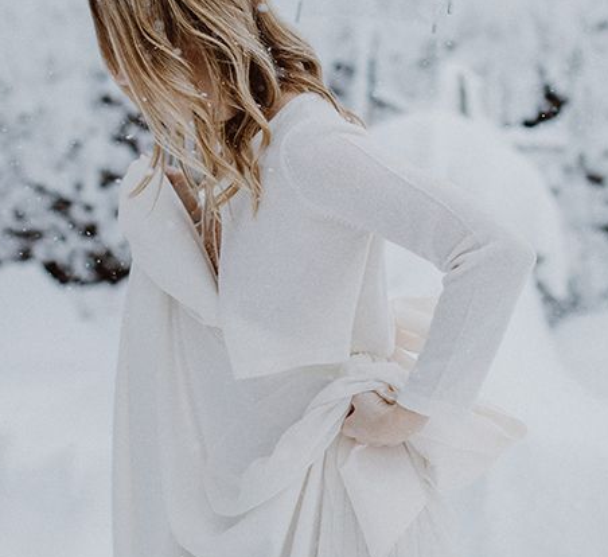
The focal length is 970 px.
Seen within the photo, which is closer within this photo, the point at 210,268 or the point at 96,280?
the point at 210,268

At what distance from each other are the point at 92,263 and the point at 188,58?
3.33m

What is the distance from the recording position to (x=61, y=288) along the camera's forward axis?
4129mm

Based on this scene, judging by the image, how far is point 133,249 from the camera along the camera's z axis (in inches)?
45.3

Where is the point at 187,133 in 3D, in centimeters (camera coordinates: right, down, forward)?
(-12, -15, 98)

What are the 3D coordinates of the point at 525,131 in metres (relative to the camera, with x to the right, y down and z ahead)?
(1.00, -0.66, 4.33)

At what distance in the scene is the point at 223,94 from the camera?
98cm

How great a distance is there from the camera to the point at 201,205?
3.92 feet

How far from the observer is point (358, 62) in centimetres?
423

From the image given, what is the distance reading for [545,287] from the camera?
4.32 meters

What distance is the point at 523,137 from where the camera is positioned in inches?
166

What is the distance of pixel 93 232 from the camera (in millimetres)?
4161

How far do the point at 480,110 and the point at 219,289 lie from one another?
3223 millimetres

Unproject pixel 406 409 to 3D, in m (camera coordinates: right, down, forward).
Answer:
(0.10, 0.13, 0.96)

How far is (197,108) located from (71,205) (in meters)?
3.26

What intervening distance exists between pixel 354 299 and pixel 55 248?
3.31m

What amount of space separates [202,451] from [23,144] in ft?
10.2

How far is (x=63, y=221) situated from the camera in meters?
4.13

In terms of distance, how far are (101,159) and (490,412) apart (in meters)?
3.25

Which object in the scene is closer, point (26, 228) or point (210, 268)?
point (210, 268)

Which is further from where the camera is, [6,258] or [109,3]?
[6,258]
